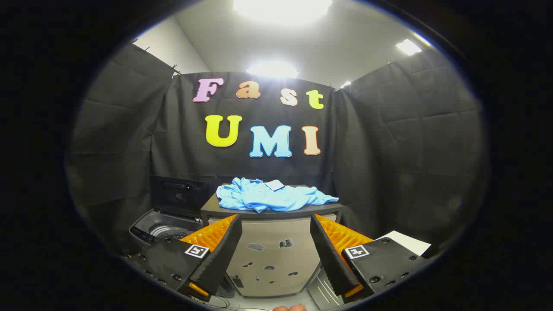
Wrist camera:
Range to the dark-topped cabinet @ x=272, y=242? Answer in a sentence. Its depth is about 314 mm.
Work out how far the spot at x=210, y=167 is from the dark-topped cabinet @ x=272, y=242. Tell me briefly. Roughly 963 mm.
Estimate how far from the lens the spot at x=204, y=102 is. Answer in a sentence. Its depth is about 1070 mm.
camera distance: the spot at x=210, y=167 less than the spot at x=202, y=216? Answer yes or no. No.
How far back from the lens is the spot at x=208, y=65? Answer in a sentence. The depth is 1261 mm.
